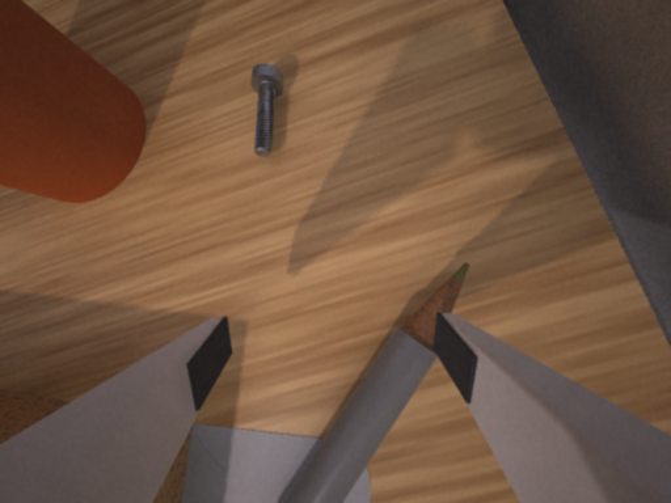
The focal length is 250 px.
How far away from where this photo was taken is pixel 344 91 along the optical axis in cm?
12.5

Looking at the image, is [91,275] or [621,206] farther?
[91,275]

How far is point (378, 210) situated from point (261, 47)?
108mm

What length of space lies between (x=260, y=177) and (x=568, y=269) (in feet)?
0.465

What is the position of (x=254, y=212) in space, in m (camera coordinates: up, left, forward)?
(0.019, 0.040, 0.123)

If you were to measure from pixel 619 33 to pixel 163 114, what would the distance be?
203 mm

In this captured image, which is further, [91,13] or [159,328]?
[91,13]

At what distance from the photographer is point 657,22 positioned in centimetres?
8.3

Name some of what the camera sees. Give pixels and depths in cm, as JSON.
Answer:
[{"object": "marker", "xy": [375, 404], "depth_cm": 9.0}, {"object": "bolt", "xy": [266, 88], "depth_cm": 11.8}]

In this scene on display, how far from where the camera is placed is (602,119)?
0.107 metres

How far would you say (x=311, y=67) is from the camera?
0.129m

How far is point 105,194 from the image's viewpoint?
13.5 centimetres

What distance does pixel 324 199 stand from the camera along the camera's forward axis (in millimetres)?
120

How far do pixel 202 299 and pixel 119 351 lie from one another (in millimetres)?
49

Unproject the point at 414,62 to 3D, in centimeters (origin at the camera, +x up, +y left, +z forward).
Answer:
(9.2, -3.8, 12.2)

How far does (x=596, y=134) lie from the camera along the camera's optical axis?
111 mm

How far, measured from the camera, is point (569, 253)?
10.4cm
